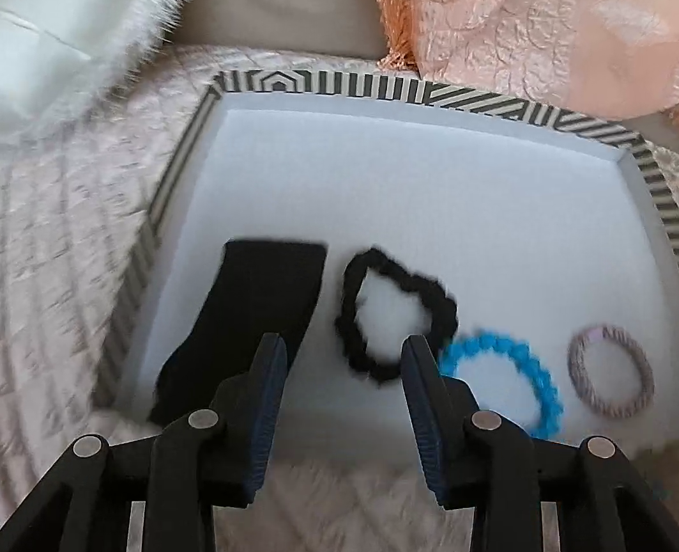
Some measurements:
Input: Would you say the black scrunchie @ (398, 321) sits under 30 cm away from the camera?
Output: Yep.
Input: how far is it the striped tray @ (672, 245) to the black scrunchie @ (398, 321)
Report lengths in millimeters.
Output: 206
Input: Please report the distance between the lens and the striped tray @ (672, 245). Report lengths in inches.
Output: 7.9
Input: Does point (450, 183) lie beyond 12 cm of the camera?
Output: Yep.
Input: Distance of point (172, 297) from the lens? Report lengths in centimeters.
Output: 19.6
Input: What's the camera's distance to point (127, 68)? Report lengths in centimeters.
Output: 24.0
